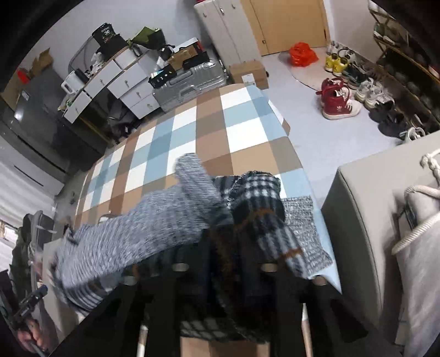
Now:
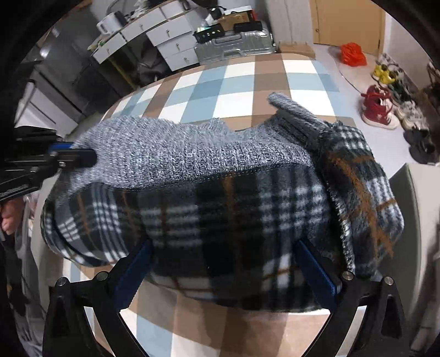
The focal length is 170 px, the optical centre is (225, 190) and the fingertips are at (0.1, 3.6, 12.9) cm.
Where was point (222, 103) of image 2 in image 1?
[172, 159]
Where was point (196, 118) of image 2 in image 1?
[154, 177]
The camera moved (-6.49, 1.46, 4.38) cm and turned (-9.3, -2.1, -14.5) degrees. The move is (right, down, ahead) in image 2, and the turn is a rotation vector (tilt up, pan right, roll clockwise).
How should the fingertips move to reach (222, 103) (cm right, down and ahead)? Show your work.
In image 1: (172, 159)
Lens distortion: too large to triangulate
Depth: about 27.3 cm
Right of the camera: about -0.5 cm
Down from the camera: about -15.4 cm
From the fingertips = (right, down, depth) - fingertips = (-0.5, -15.4, 27.3) - (0.1, 3.6, 12.9) = (-0.6, -19.0, 14.4) cm
Would the fingertips close on that exact spot? no
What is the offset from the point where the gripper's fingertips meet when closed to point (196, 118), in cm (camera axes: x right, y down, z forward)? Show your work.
In image 1: (154, 177)
Lens distortion: too large to triangulate
Depth: about 27.8 cm
Right of the camera: about -5.2 cm
Down from the camera: about -12.8 cm
From the fingertips = (right, down, depth) - fingertips = (-5.2, -12.8, 27.8) - (0.1, 3.6, 12.9) = (-5.3, -16.4, 14.9) cm
Would the fingertips close on that exact spot? no
